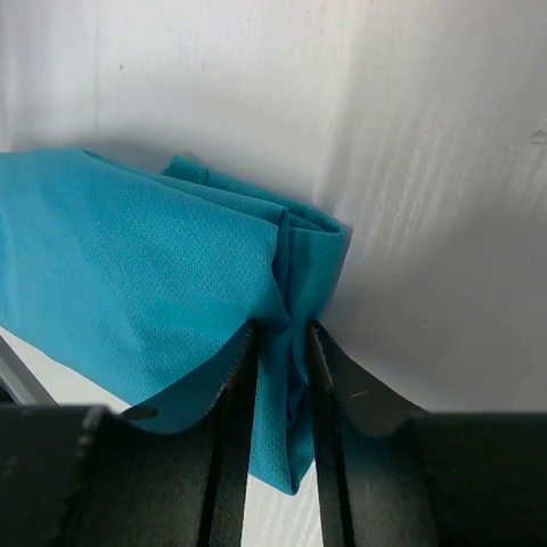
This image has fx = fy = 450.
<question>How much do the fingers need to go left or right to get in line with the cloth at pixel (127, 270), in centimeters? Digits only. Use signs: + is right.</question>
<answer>-5.7</answer>
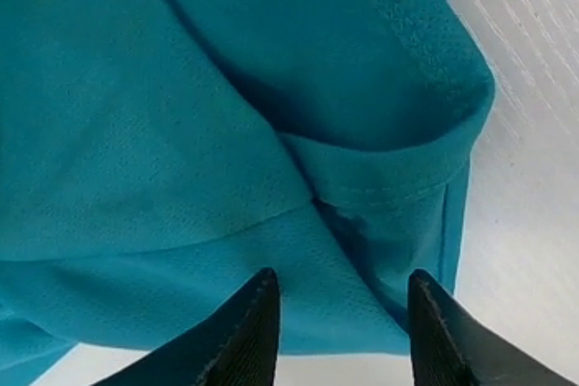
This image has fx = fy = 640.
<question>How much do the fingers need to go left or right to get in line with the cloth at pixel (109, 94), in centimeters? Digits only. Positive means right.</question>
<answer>-5.4</answer>
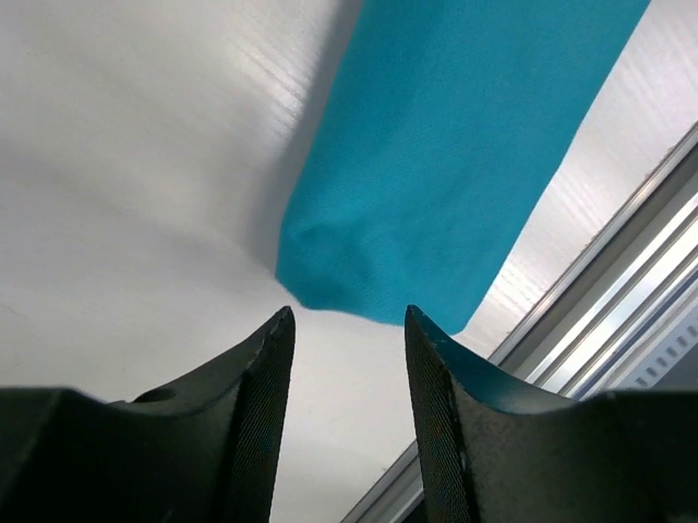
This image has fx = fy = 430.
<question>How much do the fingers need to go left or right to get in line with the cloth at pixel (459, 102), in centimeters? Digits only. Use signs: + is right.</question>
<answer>4.7</answer>
